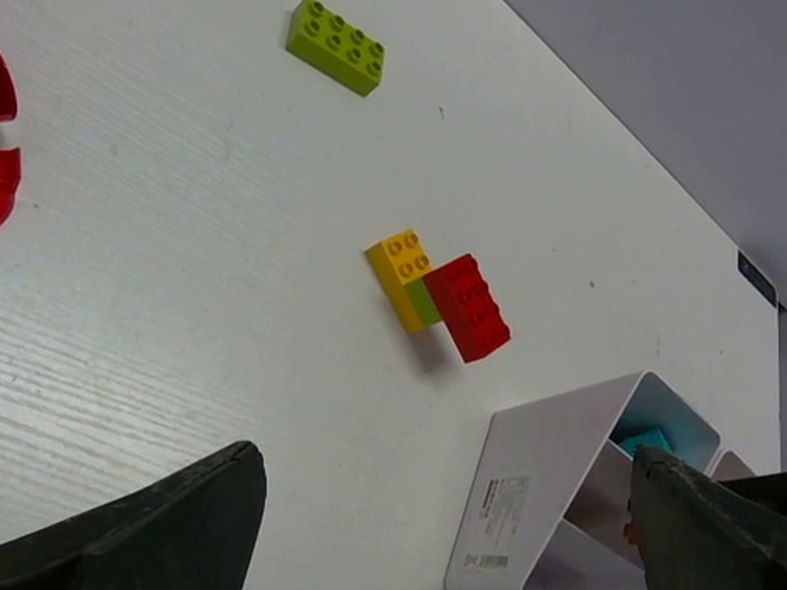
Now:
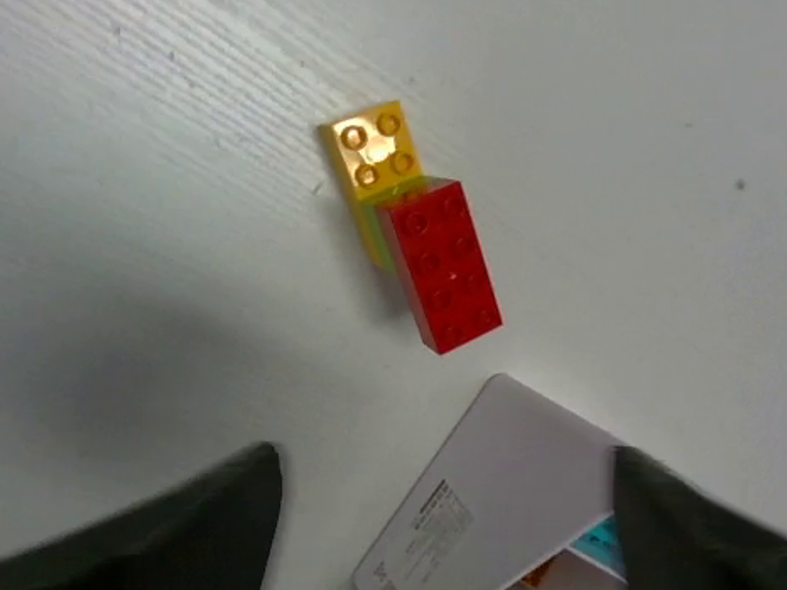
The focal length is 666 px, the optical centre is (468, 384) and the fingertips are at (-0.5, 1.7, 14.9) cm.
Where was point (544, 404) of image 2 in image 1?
[544, 399]
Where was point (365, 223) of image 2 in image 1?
[408, 301]
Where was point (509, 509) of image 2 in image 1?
[556, 452]
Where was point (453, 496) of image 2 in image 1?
[506, 480]
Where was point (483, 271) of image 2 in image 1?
[493, 304]
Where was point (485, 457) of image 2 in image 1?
[518, 445]
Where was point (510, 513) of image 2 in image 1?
[558, 452]
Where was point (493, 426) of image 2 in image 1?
[513, 430]
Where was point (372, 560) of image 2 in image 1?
[457, 560]
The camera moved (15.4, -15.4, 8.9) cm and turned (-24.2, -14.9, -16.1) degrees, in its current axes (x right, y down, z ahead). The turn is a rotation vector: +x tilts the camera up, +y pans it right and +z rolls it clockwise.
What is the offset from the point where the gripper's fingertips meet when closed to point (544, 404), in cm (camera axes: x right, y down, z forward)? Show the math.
Match in image 1: (544, 399)
Lens distortion: small
With the camera's turn undone = (544, 399) rotated by (24.2, 14.9, 16.1) degrees = (779, 148)
Parallax in y = 148 - 404 = -256 px
Pixels from centre = 148 - 384 = -236 px
Depth = (focal length · move down - pixels from centre · move ahead) / parallax = (666 · (-15.4) - (-236) · 8.9) / (-256) = (-10256.4 - (-2100.4)) / (-256) = -8156 / (-256) = 31.9 cm
Right of the camera = (x - centre x) · depth / focal length = (544 - 468) · 31.9 / 666 = 3.6 cm
Down from the camera = (y - centre y) · depth / focal length = (404 - 384) · 31.9 / 666 = 1.0 cm
From the fingertips = (right, down, depth) - fingertips = (3.6, 1.0, 31.9) - (-0.5, 1.7, 14.9) = (4.1, -0.7, 17.0) cm
Would the fingertips close on that exact spot? no
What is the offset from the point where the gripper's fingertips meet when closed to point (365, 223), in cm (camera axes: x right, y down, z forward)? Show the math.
Match in image 1: (408, 301)
Lens distortion: small
With the camera's turn undone = (408, 301) rotated by (24.2, 14.9, 16.1) degrees = (663, -13)
Parallax in x = 663 - 365 = 298 px
Pixels from centre = 663 - 468 = 195 px
Depth = (focal length · move right - pixels from centre · move ahead) / parallax = (666 · 15.4 - 195 · 8.9) / 298 = (10256.4 - 1735.5) / 298 = 8520.9 / 298 = 28.6 cm
Right of the camera = (x - centre x) · depth / focal length = (365 - 468) · 28.6 / 666 = -4.4 cm
Down from the camera = (y - centre y) · depth / focal length = (223 - 384) · 28.6 / 666 = -6.9 cm
From the fingertips = (right, down, depth) - fingertips = (-4.4, -6.9, 28.6) - (-0.5, 1.7, 14.9) = (-3.9, -8.6, 13.7) cm
Would the fingertips close on that exact spot? no
